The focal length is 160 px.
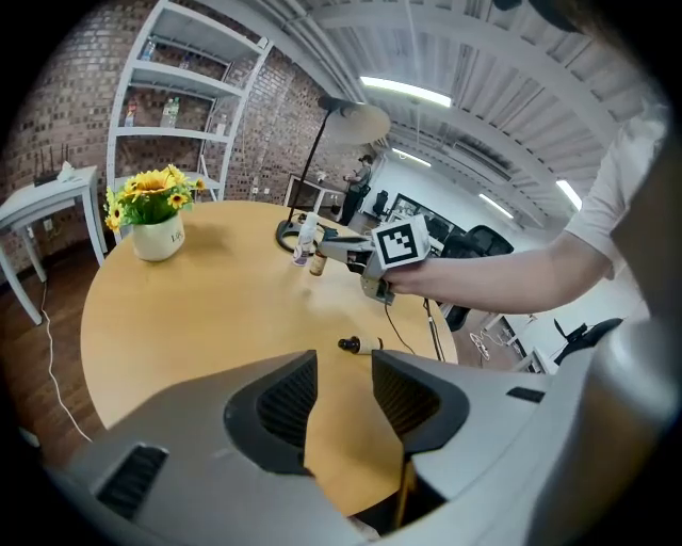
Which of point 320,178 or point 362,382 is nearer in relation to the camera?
point 362,382

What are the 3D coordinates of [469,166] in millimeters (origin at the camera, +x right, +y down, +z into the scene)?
(2910, -2375, 2812)

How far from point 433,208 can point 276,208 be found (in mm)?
5236

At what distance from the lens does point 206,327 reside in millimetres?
192

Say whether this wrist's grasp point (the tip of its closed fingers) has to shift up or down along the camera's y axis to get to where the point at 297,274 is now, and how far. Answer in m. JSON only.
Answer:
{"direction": "up", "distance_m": 0.038}

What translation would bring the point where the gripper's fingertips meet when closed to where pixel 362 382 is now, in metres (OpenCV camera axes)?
(0.022, 0.132, 0.119)

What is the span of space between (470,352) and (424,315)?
2076 millimetres

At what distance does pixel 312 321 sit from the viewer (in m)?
0.295

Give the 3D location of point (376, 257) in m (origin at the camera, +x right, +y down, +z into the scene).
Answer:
(0.050, -0.017, 0.245)

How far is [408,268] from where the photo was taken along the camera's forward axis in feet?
0.849

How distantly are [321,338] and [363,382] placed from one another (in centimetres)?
10.4

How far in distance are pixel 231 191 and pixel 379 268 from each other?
2.546 meters

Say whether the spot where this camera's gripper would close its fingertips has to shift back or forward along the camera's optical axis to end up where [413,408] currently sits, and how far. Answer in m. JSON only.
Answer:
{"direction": "back", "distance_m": 0.049}

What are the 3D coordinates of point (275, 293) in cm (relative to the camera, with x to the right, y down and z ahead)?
(-14.1, 5.2, 31.2)

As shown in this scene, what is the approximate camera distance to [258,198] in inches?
92.44

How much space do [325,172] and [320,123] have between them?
1.197 metres

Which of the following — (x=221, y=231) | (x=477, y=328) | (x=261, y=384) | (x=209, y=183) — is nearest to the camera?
(x=261, y=384)

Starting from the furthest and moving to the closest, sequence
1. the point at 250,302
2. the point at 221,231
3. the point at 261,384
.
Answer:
the point at 221,231, the point at 250,302, the point at 261,384

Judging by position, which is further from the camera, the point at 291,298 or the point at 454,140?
the point at 454,140

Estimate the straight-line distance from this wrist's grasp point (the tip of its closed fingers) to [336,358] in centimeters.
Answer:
17.2

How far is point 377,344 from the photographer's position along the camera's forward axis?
0.270 m

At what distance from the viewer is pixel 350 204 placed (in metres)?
3.364

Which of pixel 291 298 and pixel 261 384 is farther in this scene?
pixel 291 298

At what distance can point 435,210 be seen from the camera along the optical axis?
15.001 ft

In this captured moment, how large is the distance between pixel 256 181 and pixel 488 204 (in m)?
6.027

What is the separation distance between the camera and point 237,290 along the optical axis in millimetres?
274

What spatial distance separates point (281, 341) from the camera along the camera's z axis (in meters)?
0.236
